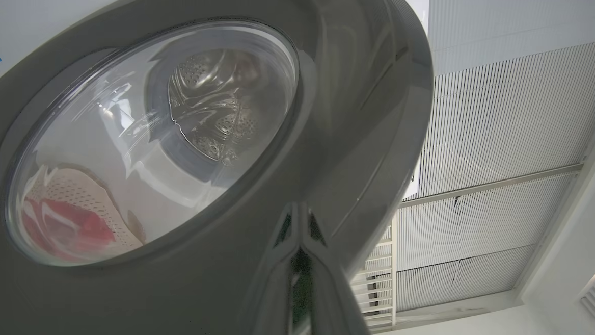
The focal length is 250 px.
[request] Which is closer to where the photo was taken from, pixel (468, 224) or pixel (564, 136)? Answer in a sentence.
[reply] In the depth comparison of pixel (468, 224) and pixel (564, 136), the closer one is pixel (564, 136).
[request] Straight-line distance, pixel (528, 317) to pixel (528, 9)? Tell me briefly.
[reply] The estimated distance from pixel (528, 9) to pixel (528, 317) is 257 centimetres.
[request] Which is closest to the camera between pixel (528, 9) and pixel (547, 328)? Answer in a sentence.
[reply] The nearer to the camera, of pixel (528, 9) and pixel (547, 328), is pixel (528, 9).
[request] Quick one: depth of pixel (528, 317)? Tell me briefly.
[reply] The z-distance from the camera to pixel (528, 317) is 208 centimetres.
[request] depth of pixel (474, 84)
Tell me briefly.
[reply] The picture puts pixel (474, 84) at a depth of 142 centimetres.
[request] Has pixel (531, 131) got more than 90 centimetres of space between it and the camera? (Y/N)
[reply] Y
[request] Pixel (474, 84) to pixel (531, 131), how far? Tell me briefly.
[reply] Going straight from pixel (474, 84) to pixel (531, 131) covers 59 centimetres.
